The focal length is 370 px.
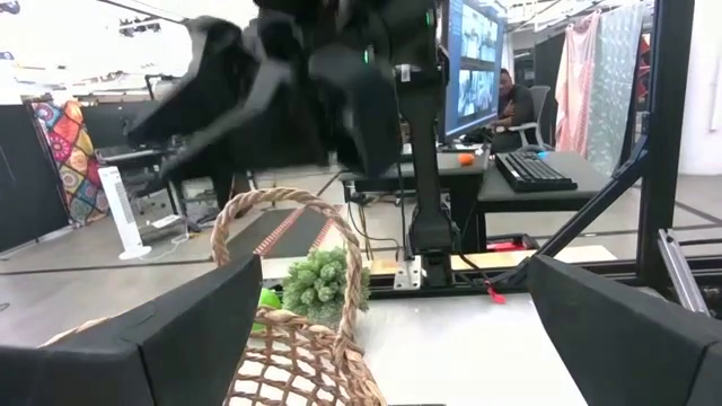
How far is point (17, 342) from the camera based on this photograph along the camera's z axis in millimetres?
2224

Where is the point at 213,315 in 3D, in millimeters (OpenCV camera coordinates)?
(-32, 23, 78)

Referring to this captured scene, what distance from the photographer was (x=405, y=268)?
2.510 feet

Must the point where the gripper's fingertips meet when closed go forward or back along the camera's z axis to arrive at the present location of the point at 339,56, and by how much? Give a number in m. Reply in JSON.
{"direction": "forward", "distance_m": 0.057}

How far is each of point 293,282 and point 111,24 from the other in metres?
5.71

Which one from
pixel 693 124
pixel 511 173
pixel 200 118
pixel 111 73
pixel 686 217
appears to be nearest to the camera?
pixel 200 118

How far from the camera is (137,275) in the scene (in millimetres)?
2961

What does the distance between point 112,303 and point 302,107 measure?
3.02 m

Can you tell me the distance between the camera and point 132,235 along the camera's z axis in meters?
3.48

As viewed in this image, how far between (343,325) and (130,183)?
13.330 ft

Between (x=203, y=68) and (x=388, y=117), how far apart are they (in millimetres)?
127

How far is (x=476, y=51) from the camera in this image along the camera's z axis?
1087 mm

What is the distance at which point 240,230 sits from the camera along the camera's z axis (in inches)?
146.73

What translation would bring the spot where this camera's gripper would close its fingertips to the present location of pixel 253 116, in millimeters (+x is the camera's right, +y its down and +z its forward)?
(-63, -62, 64)

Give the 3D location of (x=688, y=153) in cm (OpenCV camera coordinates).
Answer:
(314.9, -50.9, 351.0)

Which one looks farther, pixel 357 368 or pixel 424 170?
pixel 424 170

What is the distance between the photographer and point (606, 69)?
135.64 inches

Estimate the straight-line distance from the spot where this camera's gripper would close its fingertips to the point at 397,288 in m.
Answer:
0.61

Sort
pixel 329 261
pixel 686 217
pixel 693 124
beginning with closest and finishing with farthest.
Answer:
pixel 329 261, pixel 686 217, pixel 693 124

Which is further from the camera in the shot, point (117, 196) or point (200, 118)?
point (117, 196)

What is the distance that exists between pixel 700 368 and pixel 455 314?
1.949 feet

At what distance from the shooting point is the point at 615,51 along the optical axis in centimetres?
338.6

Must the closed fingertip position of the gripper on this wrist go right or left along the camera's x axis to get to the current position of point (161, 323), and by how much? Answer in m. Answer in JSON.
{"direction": "left", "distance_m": 0.046}

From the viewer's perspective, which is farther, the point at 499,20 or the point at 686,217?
the point at 686,217

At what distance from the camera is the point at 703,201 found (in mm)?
3047

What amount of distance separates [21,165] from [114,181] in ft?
5.04

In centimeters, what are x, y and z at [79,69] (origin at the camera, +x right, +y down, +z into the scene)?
(-351.9, -169.5, 446.9)
